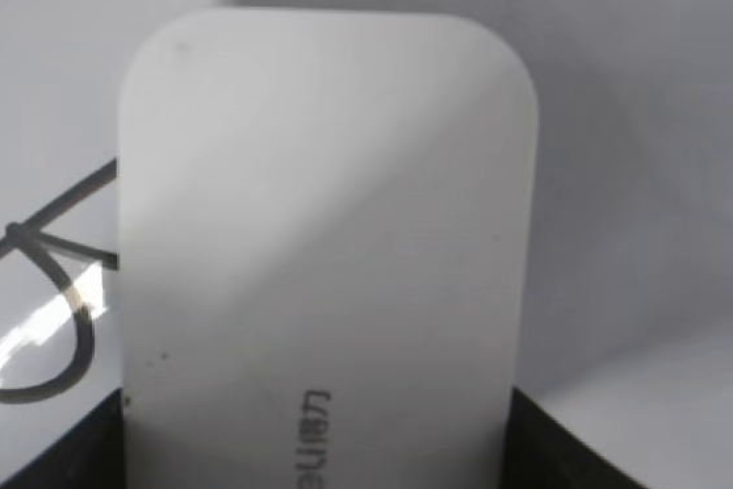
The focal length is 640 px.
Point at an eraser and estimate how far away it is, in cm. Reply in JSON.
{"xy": [326, 288], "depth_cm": 9.8}
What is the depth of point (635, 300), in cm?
14.8
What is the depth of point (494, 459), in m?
0.10
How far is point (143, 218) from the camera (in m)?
0.10
